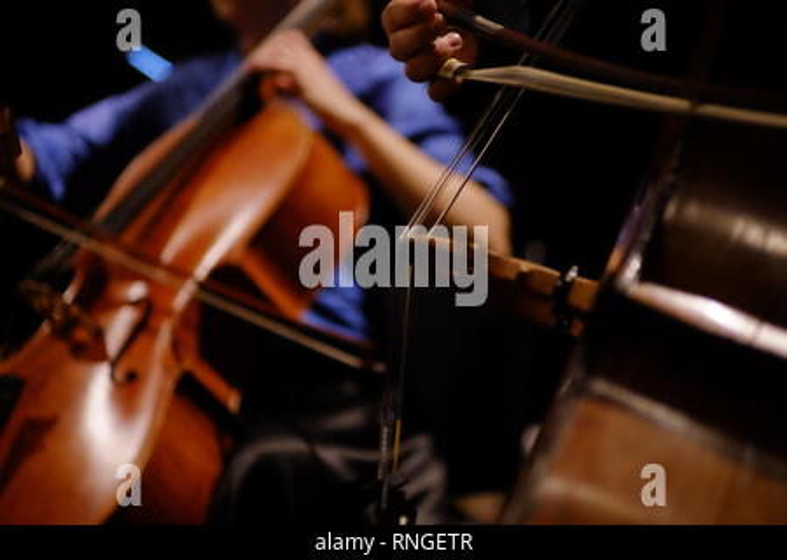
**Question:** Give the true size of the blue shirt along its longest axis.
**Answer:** ~2.2 feet

